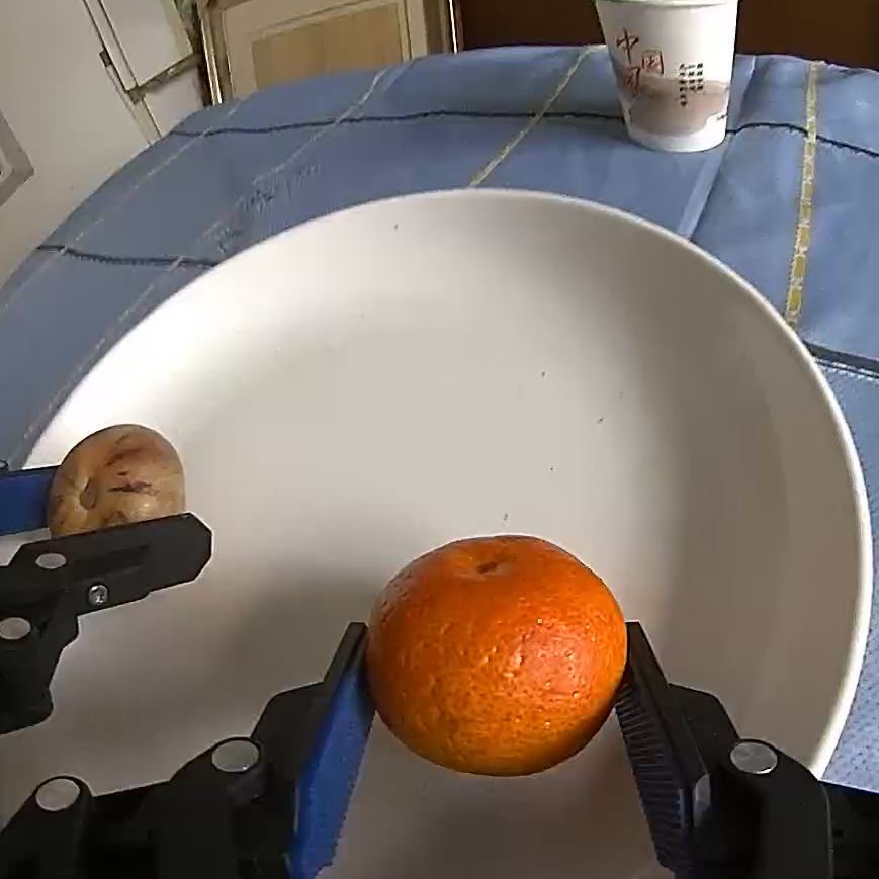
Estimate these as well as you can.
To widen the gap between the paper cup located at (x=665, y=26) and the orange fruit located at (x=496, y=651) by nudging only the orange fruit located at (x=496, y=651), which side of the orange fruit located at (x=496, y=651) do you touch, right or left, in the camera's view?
Right.
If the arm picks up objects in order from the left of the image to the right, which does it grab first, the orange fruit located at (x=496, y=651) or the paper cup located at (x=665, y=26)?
The orange fruit.
